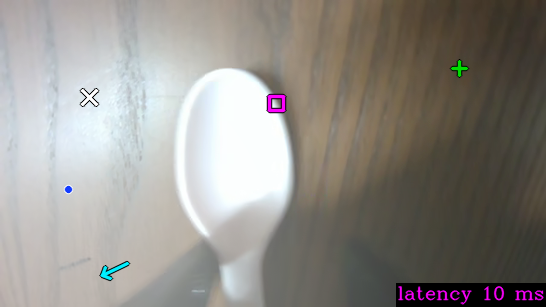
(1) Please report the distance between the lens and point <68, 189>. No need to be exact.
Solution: 89 millimeters
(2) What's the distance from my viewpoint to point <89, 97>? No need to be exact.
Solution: 81 millimeters
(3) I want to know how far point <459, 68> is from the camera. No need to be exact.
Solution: 79 millimeters
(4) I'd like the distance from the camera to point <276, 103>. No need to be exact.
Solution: 78 millimeters
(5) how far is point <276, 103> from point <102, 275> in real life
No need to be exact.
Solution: 87 millimeters
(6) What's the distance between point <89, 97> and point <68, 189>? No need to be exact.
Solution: 32 millimeters
